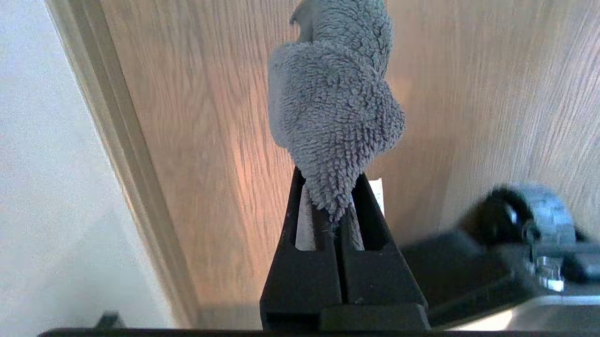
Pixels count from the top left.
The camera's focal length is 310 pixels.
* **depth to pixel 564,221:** 419 mm
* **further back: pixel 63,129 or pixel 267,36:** pixel 267,36
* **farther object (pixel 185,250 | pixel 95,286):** pixel 185,250
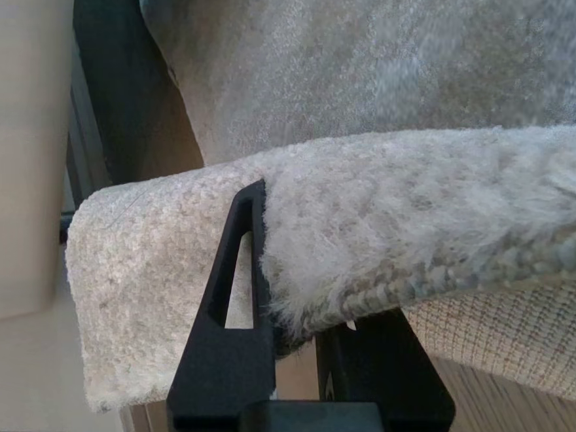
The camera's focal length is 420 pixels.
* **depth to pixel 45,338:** 638 mm
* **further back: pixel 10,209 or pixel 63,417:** pixel 63,417
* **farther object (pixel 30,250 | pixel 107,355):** pixel 30,250
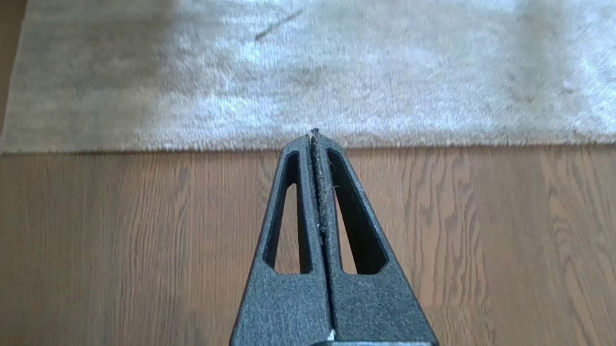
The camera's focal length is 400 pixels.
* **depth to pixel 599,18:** 806 mm
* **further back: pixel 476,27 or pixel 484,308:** pixel 476,27
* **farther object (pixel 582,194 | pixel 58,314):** pixel 582,194
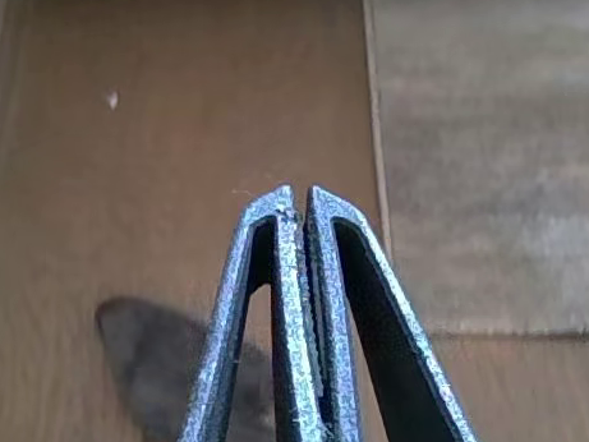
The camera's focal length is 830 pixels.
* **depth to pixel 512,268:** 822 mm
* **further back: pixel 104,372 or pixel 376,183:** pixel 376,183
